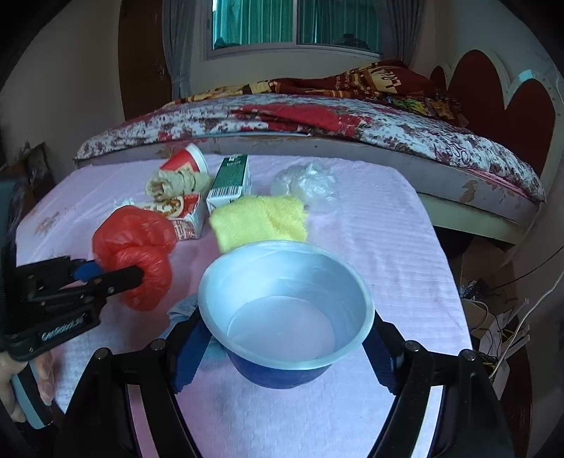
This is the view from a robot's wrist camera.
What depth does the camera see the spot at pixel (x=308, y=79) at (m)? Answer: About 1.164 m.
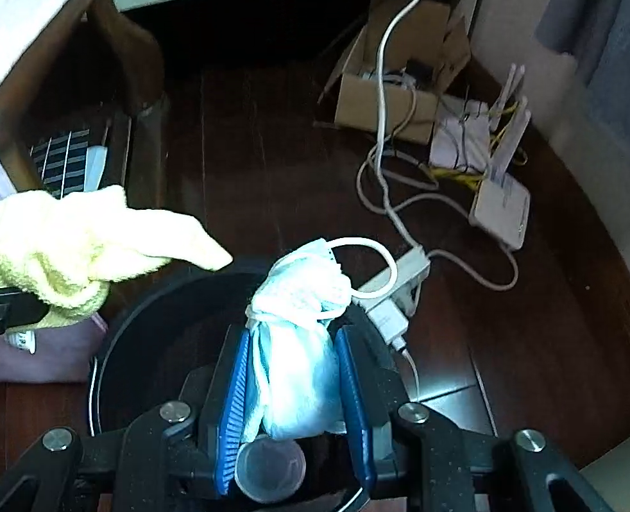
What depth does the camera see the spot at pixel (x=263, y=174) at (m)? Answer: About 0.713 m.
